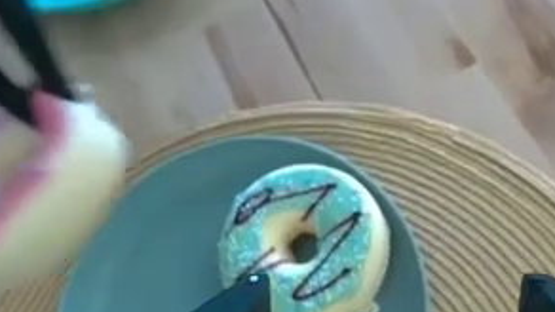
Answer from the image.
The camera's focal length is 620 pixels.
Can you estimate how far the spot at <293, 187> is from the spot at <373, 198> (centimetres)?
3.9
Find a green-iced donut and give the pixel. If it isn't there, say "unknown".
<306, 250>
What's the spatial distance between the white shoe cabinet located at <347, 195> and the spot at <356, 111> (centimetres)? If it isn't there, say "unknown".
unknown
